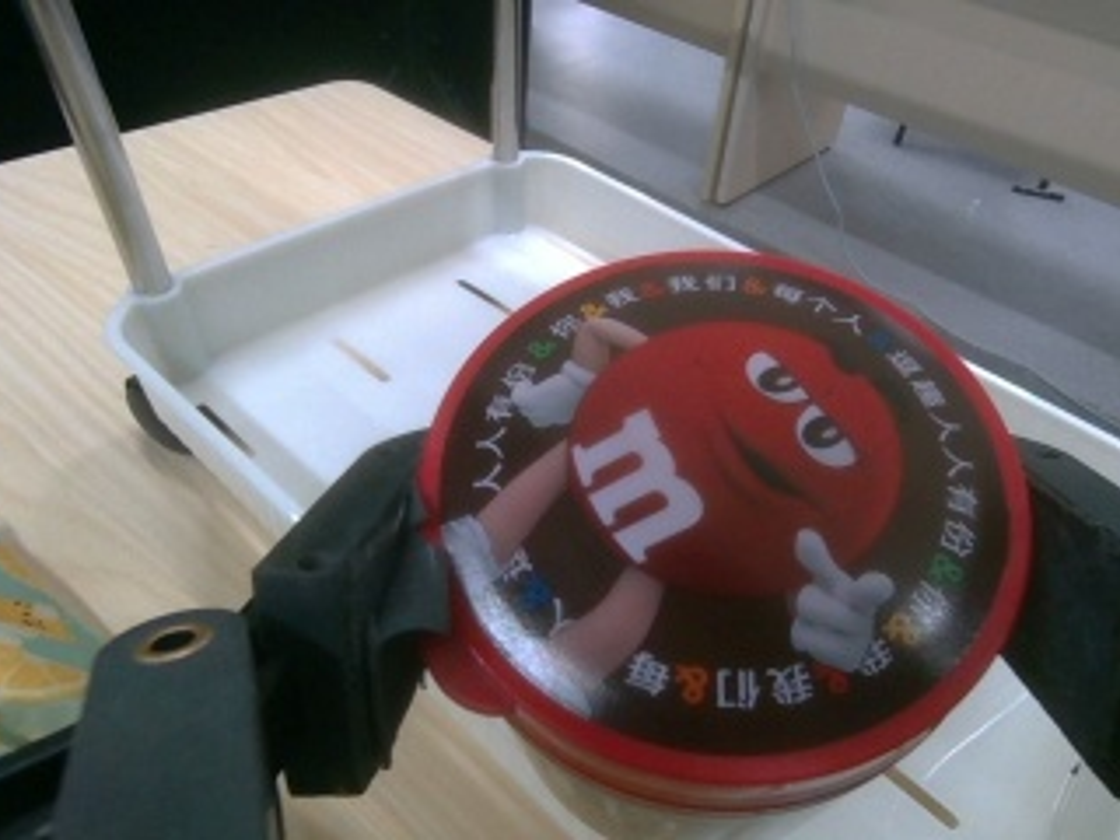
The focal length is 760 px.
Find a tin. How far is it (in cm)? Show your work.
Location: (729, 526)
Edge pixels: (432, 533), (1027, 533)
Apparent span = 1027 − 432 = 595 px
Real span ≈ 6.2 cm
Depth = focal length × real span / apparent span = 760 × 6.2 / 595 = 7.9 cm
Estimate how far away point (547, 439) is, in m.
0.085
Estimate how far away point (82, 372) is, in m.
0.329
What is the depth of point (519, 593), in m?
0.075
